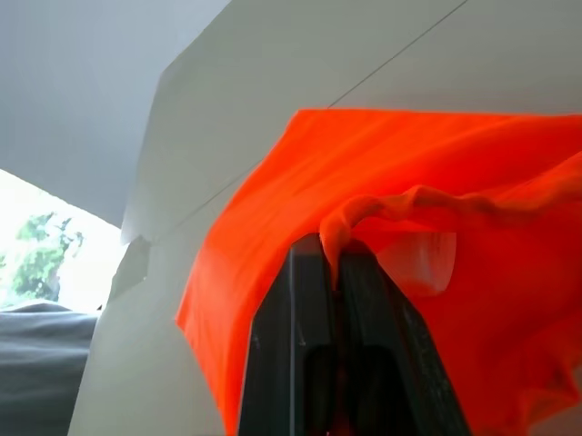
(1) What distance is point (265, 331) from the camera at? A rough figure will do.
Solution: 65 mm
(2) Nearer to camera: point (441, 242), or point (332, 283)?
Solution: point (332, 283)
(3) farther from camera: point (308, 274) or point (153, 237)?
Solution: point (153, 237)
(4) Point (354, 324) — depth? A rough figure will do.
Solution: 65 mm
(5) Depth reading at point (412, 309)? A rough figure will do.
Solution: 67 mm
